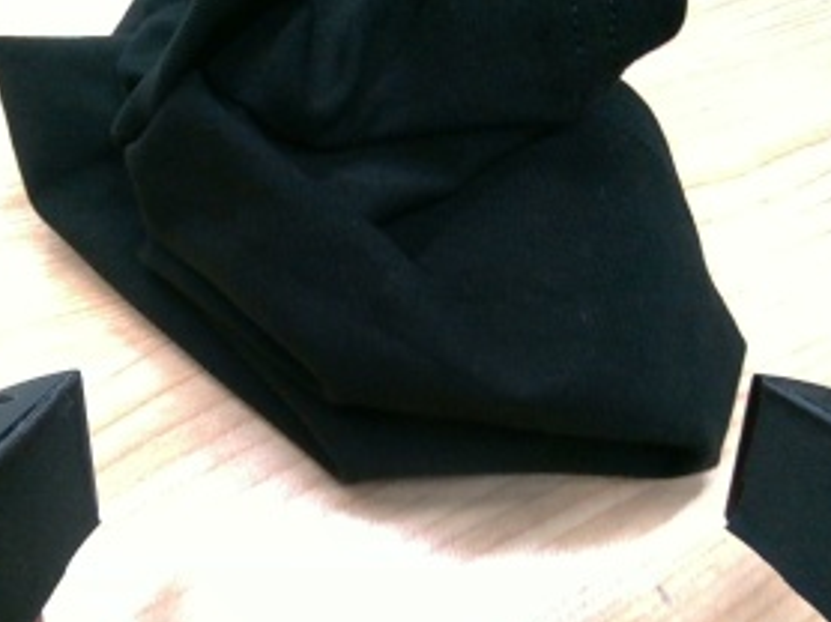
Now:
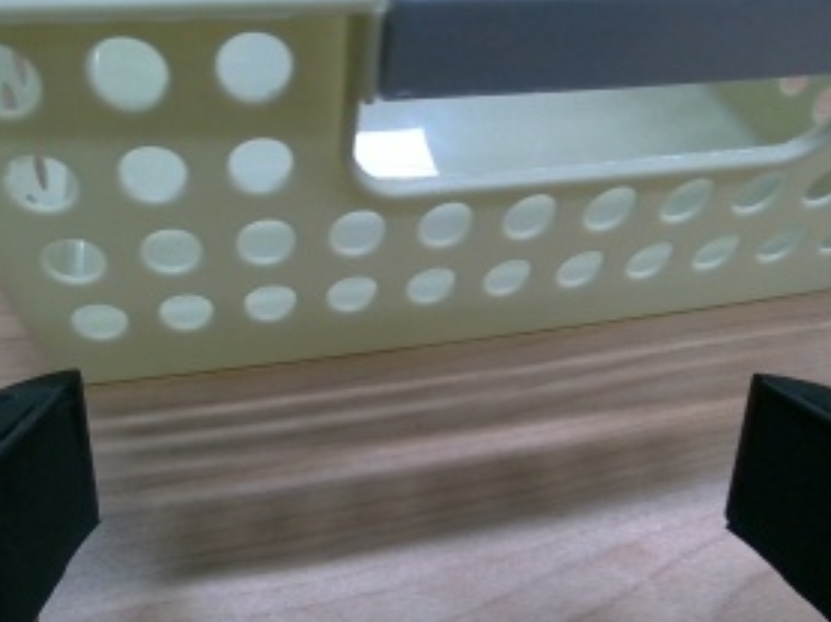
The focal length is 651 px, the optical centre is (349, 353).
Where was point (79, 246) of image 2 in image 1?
out of view
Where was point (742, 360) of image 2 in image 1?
out of view
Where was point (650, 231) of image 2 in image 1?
out of view
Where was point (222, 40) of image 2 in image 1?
out of view
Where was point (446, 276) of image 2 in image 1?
out of view
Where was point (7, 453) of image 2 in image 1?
on the gripper
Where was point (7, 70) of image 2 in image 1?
out of view
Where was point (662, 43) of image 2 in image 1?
out of view
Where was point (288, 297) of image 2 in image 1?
out of view
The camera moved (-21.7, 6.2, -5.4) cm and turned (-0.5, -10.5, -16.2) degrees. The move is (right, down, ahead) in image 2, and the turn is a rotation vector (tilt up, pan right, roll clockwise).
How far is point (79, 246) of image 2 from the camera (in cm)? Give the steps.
Same point in image 1: out of view, so can't triangulate
Depth ~ 10.0 cm
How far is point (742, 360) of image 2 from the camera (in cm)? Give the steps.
Same point in image 1: out of view, so can't triangulate
Depth ~ 14.2 cm
